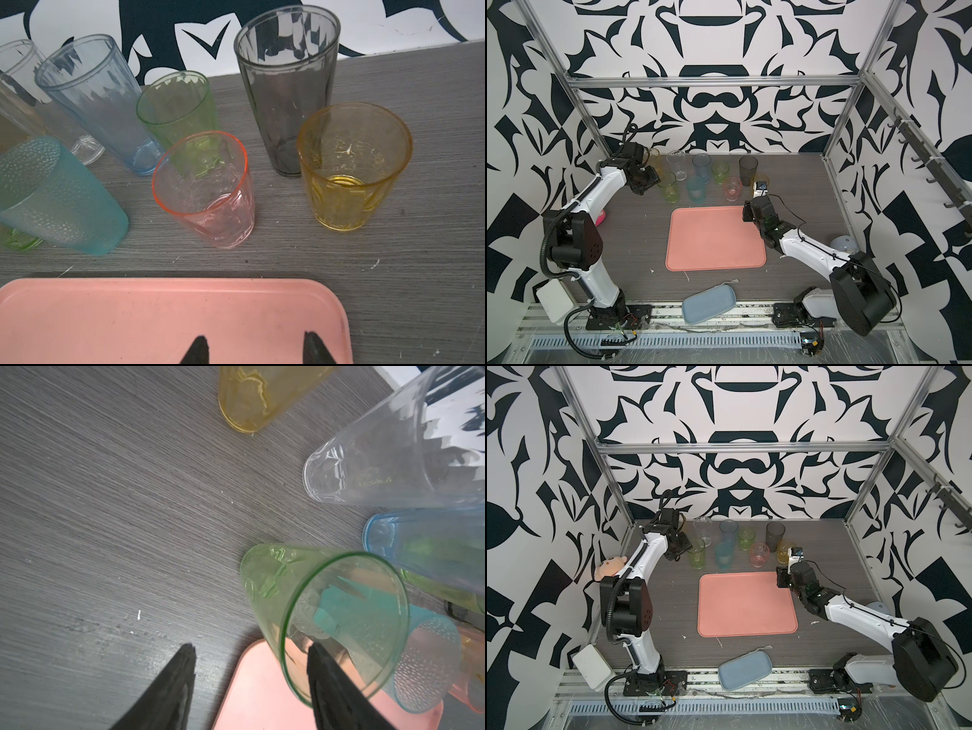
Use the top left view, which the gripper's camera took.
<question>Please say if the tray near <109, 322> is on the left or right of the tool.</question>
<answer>left</answer>
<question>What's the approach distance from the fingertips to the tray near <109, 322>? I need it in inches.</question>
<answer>4.3</answer>
